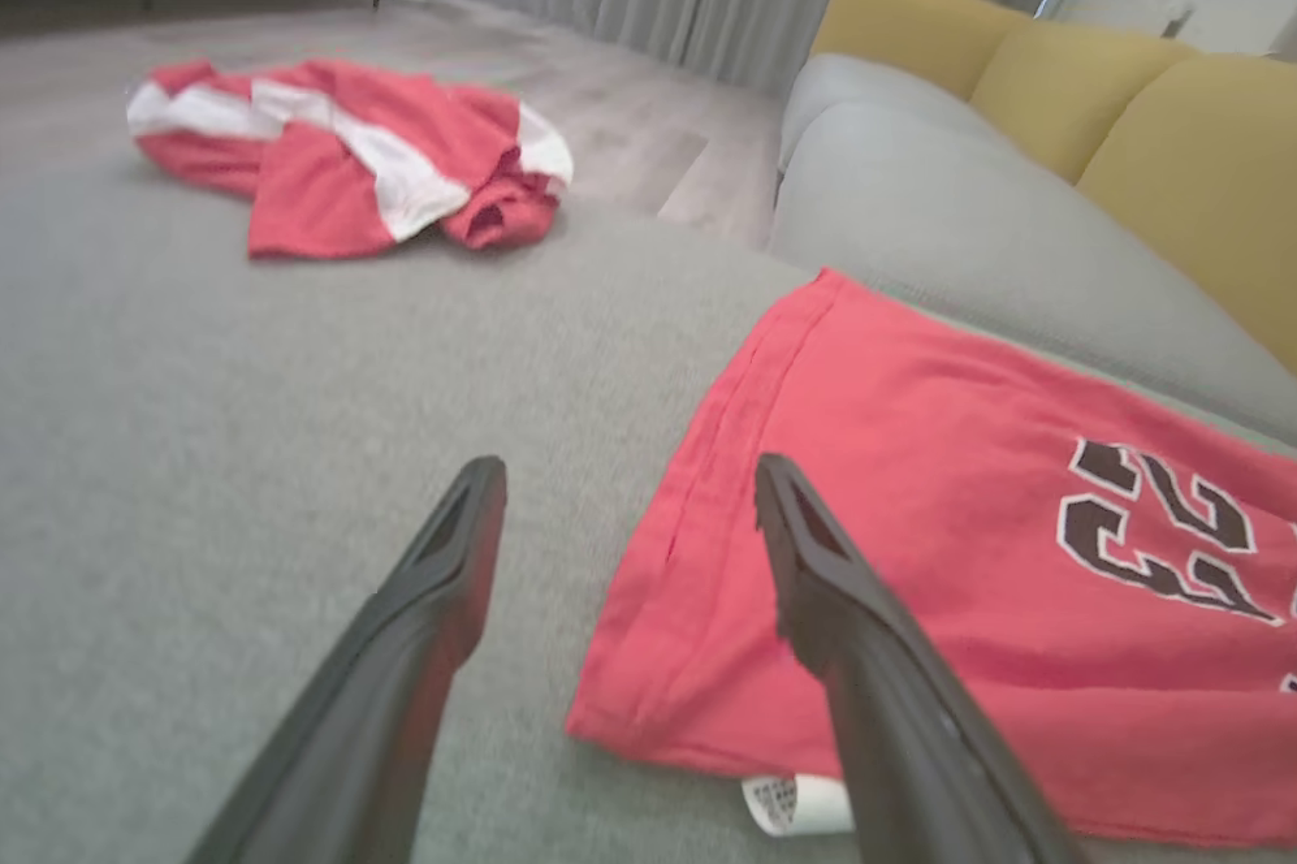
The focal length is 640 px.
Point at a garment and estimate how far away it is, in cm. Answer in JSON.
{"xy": [370, 152], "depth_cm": 29.6}
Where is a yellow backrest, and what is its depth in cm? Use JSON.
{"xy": [1271, 165], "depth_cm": 86.6}
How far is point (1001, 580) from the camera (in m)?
0.212
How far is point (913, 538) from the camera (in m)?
0.204
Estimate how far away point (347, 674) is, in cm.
6.6
